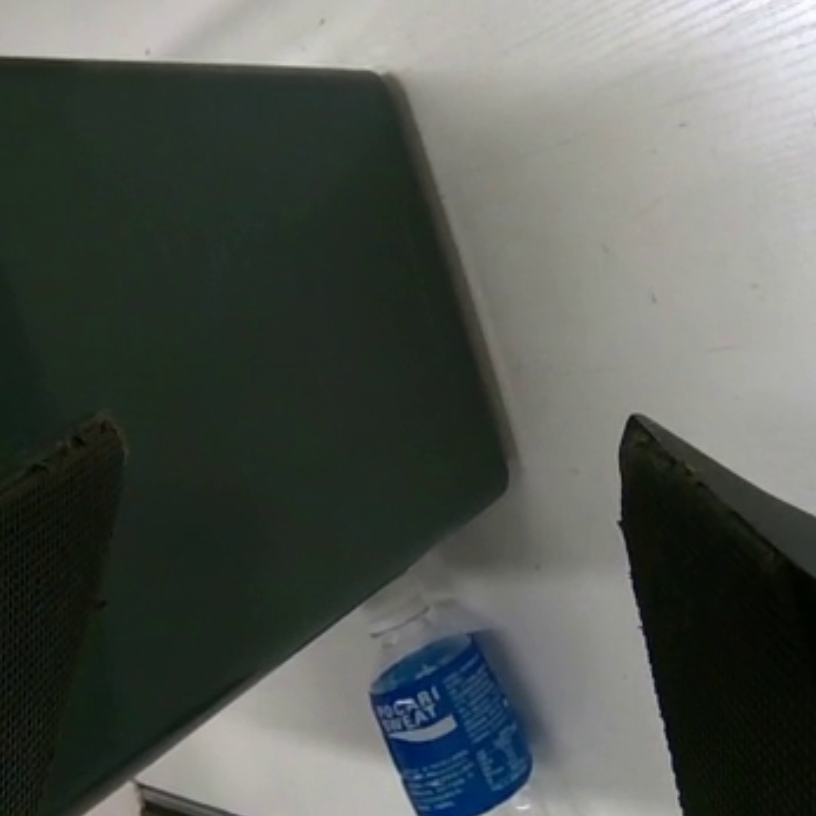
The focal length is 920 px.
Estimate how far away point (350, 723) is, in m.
0.578
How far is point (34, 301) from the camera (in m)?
0.268
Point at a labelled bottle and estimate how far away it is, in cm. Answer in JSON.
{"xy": [451, 732], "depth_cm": 43.6}
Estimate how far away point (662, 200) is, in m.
0.353
